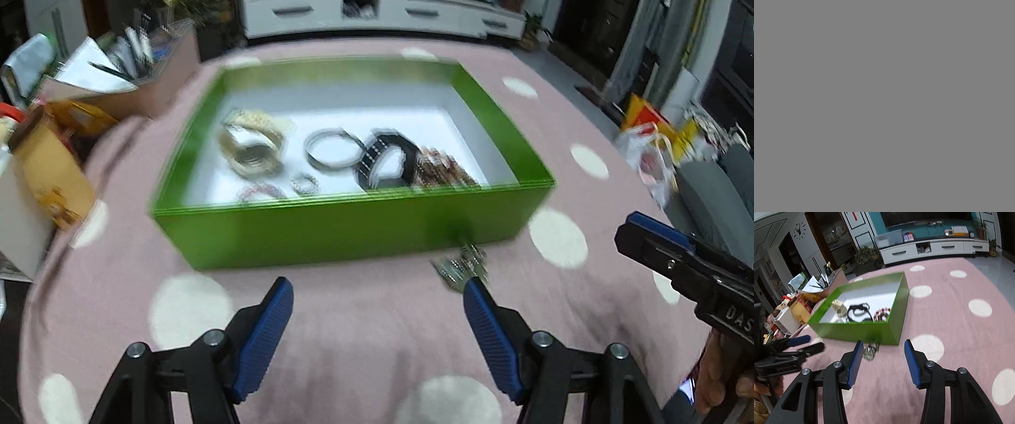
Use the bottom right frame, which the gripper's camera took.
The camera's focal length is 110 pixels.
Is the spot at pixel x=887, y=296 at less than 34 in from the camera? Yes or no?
yes

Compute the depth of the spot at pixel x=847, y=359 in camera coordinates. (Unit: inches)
3.4 in

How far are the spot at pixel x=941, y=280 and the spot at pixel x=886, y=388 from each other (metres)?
0.371 m

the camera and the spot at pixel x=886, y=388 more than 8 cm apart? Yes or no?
yes

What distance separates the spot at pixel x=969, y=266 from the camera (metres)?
0.361 m

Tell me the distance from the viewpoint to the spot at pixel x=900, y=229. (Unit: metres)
1.329 m

